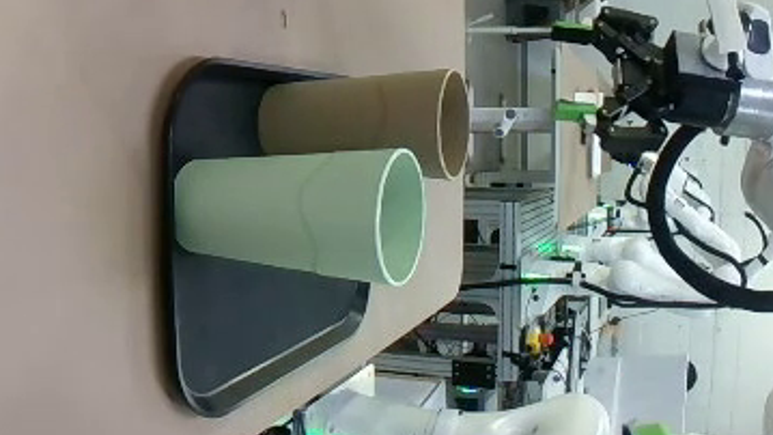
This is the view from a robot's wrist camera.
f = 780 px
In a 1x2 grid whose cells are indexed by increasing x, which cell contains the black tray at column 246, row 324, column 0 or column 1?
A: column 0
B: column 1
A
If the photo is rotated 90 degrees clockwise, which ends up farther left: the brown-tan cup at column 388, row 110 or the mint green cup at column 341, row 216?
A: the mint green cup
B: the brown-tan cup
A
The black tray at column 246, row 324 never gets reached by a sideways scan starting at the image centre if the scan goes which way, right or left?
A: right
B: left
A
